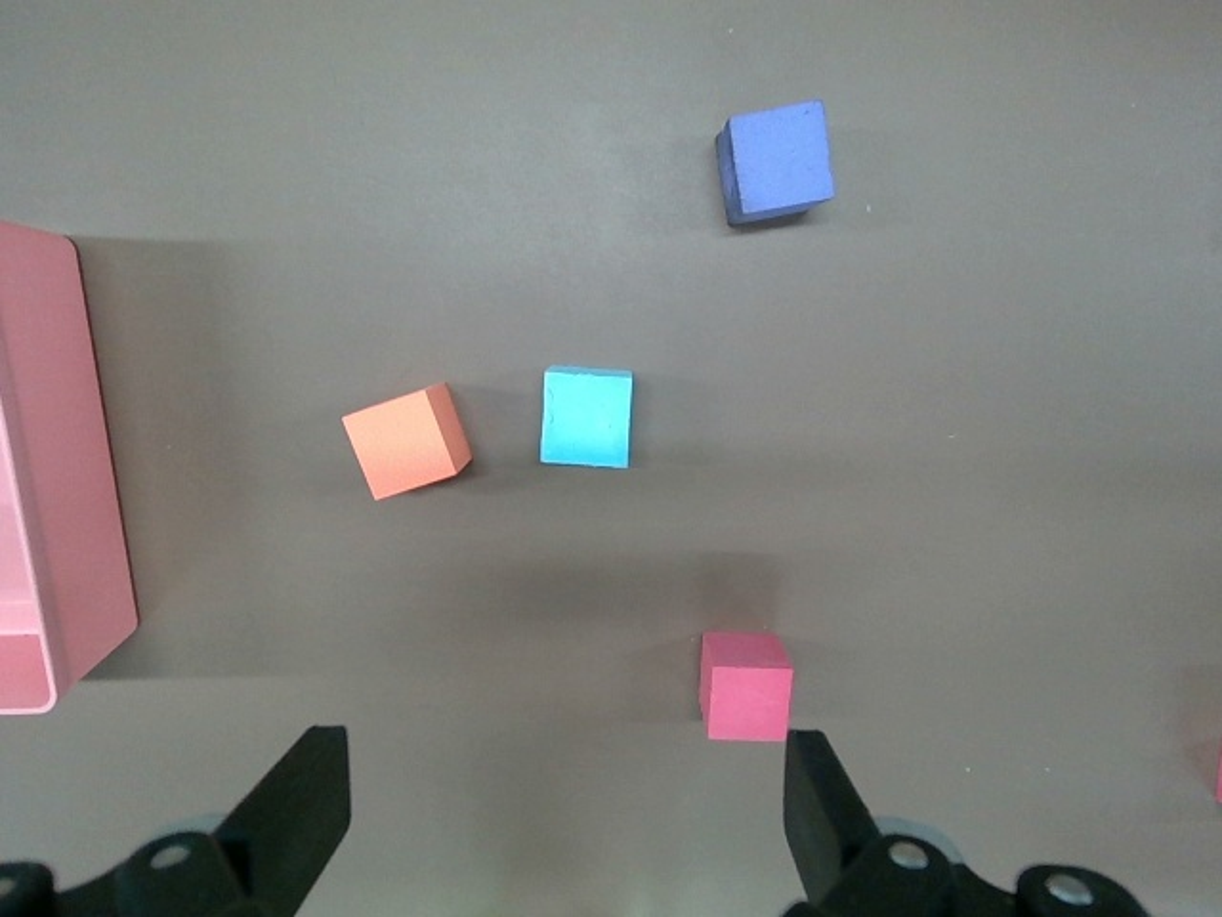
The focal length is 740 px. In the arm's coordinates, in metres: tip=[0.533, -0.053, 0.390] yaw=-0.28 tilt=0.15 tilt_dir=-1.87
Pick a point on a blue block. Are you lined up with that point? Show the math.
Blue block: at (774, 157)
Where the gripper would land: (602, 440)
Error right in the picture ≈ 0.110 m
Error up in the picture ≈ 0.175 m
Picture right, in the arm's axes = (cos(yaw), sin(yaw)) = (cos(-0.28), sin(-0.28)) = (0.961, -0.276)
Picture up, in the arm's axes = (-sin(yaw), cos(yaw)) = (0.276, 0.961)
Move = error right × picture right + error up × picture up = 0.110 × (0.961, -0.276) + 0.175 × (0.276, 0.961) = (0.154, 0.138) m
Goal = tip + move = (0.533, -0.053) + (0.154, 0.138) = (0.687, 0.085) m
Length of the move = √(0.154² + 0.138²) = 0.207 m
Lined up (within 0.02 m)? 0.207 ≥ 0.02, so no
